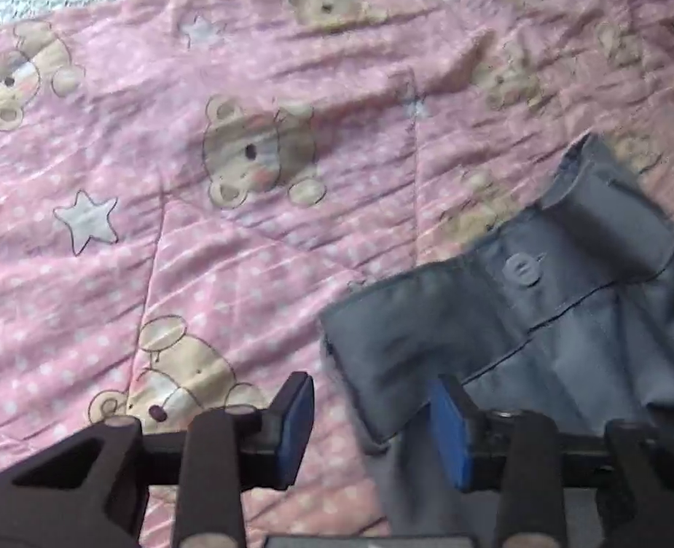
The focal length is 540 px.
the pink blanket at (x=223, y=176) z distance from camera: 233 mm
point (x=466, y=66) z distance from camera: 317 mm
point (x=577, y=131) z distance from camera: 345 mm
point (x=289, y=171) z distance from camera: 248 mm
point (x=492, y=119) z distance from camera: 315 mm
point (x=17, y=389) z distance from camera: 171 mm
